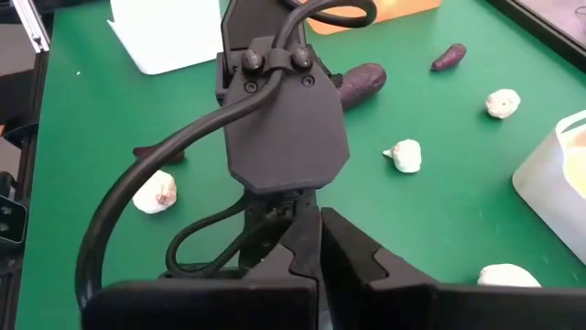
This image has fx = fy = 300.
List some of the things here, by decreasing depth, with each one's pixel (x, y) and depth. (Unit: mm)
1. purple eggplant: [455, 53], 408 mm
2. purple eggplant: [360, 83], 356 mm
3. white garlic bulb: [501, 104], 354 mm
4. purple eggplant: [139, 152], 329 mm
5. white garlic bulb: [406, 156], 314 mm
6. white garlic bulb: [158, 193], 280 mm
7. white container: [543, 180], 280 mm
8. white garlic bulb: [496, 274], 240 mm

